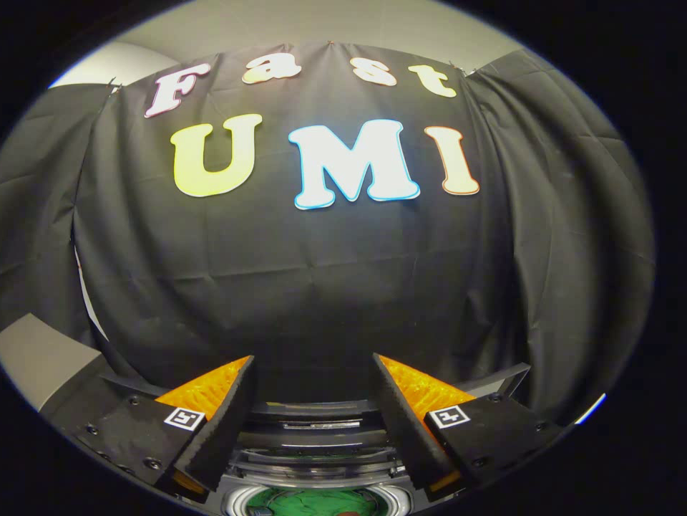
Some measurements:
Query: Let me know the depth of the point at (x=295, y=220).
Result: That's 62.6 centimeters.
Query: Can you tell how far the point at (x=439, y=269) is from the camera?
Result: Maybe 68.4 centimeters.
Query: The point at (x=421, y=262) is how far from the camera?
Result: 67.1 centimeters or so.
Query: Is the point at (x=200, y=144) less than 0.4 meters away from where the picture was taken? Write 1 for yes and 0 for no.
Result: 0
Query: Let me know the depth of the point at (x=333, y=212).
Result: Looks like 63.0 centimeters.
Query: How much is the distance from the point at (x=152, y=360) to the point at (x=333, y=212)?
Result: They're about 93.6 centimeters apart.
